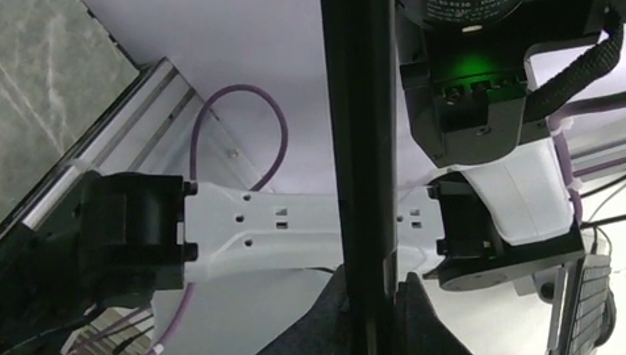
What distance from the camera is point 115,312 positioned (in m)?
0.53

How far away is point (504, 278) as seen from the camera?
1.430 feet

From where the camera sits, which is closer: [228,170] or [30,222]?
[30,222]

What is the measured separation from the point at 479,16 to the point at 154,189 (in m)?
0.28

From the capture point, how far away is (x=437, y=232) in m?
0.43

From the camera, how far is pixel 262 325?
677 millimetres

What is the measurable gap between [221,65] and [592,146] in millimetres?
430

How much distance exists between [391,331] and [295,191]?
27.10 inches

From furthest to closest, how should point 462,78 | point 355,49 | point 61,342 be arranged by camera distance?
1. point 61,342
2. point 462,78
3. point 355,49

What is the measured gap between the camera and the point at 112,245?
0.39 m

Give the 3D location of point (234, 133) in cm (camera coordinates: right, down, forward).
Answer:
(-9.3, -5.4, 74.0)

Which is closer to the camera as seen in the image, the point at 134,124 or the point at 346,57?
the point at 346,57

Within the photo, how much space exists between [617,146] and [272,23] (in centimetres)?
39.9

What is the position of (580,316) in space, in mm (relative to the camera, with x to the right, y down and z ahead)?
(274, 142, 540)

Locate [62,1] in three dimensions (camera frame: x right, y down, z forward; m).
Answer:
(-0.234, -0.166, 0.597)

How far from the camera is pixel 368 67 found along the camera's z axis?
0.08 m

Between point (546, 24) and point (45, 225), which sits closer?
point (546, 24)

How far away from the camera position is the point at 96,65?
1.984ft

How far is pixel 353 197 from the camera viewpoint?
0.293ft

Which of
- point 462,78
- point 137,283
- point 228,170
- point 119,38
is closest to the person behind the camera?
point 462,78

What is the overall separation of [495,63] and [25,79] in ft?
1.48

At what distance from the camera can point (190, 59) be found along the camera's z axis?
0.69 m

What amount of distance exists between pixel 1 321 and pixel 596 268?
0.58m
